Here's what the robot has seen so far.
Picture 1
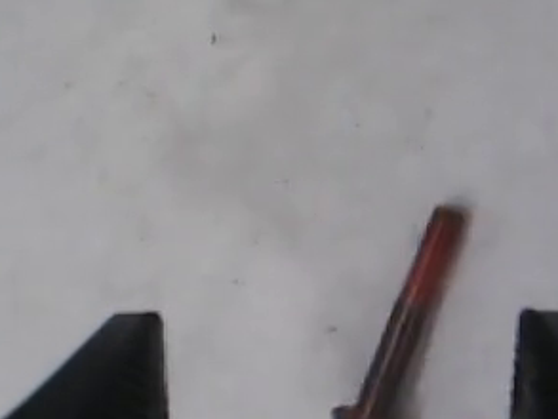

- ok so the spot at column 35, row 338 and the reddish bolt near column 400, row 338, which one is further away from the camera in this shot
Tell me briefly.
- The spot at column 35, row 338 is further.
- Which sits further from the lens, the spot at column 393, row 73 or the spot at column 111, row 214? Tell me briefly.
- The spot at column 111, row 214 is the farther one.
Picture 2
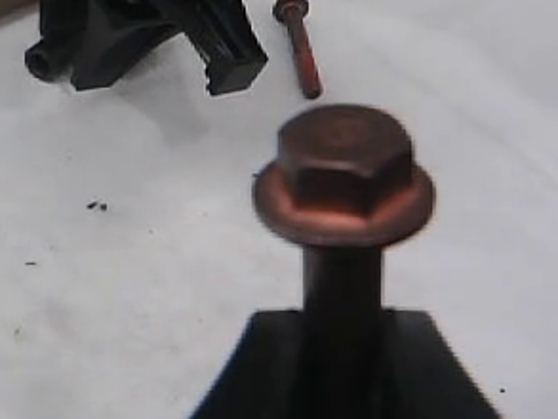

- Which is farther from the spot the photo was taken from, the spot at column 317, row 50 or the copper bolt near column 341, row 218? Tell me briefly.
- That would be the spot at column 317, row 50.
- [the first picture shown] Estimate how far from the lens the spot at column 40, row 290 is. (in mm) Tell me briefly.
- Looks like 323 mm.
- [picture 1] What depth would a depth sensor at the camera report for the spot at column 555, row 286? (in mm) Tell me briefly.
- Estimated at 239 mm.
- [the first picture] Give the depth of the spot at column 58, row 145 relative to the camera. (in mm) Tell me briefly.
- The depth is 321 mm.
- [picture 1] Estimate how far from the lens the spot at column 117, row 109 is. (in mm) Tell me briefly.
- Estimated at 309 mm.
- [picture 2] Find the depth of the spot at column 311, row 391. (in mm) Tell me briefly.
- The spot at column 311, row 391 sits about 109 mm away.
